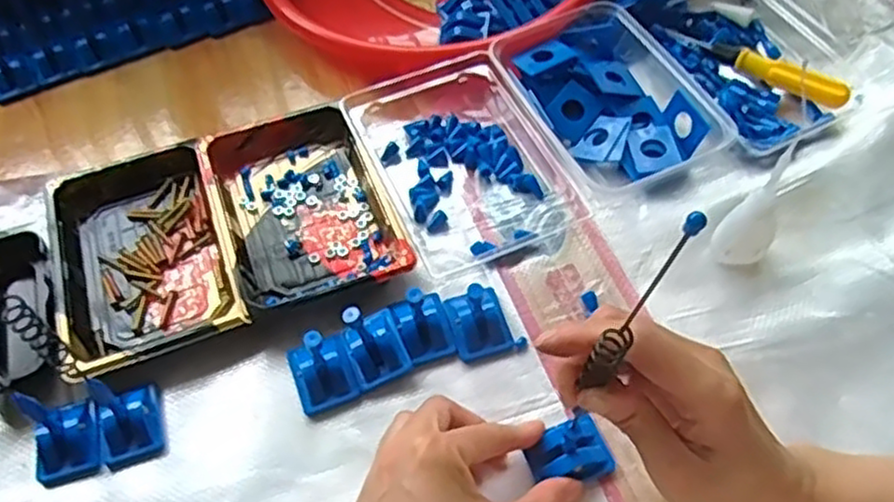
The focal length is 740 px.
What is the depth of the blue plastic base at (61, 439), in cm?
41.1
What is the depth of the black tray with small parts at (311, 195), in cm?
49.8
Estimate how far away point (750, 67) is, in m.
0.541
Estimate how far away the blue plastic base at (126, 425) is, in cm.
41.5
